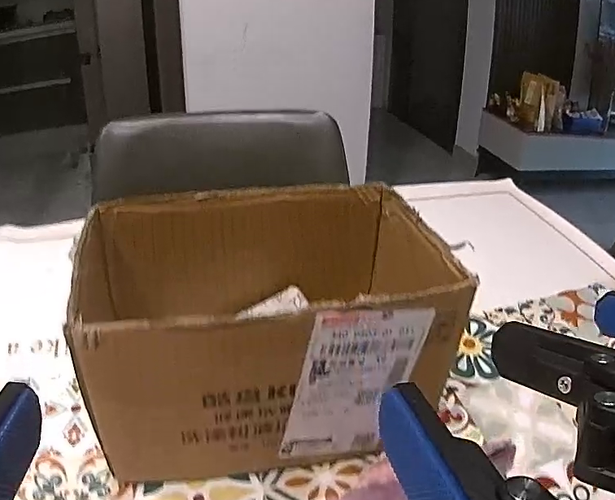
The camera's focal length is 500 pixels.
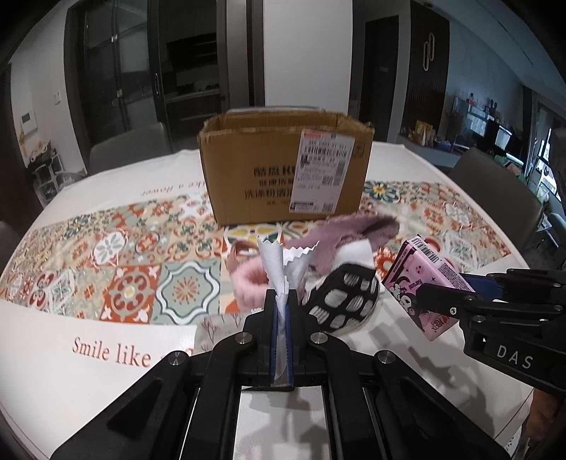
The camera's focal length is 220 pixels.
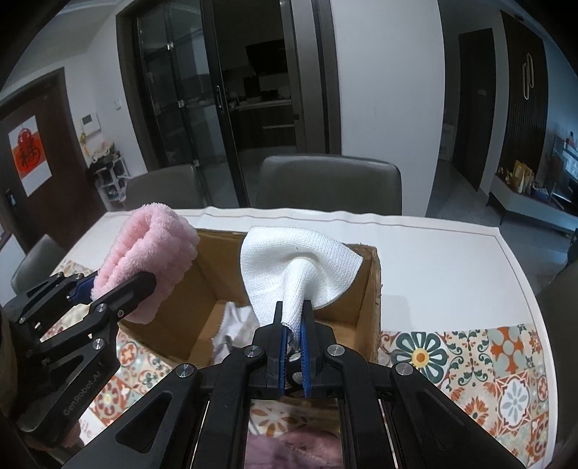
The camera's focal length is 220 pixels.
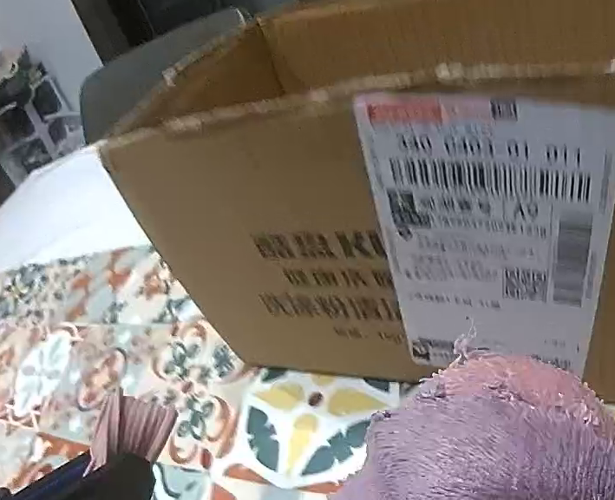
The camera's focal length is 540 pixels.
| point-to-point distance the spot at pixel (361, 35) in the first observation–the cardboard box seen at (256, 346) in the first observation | 137.6 cm |
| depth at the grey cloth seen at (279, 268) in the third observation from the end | 11.8 cm |
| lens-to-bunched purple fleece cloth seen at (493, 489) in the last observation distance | 8.7 cm |
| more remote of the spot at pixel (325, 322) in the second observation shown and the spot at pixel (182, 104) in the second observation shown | The spot at pixel (182, 104) in the second observation shown |
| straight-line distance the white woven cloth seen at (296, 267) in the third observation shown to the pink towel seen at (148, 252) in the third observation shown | 9.8 cm |
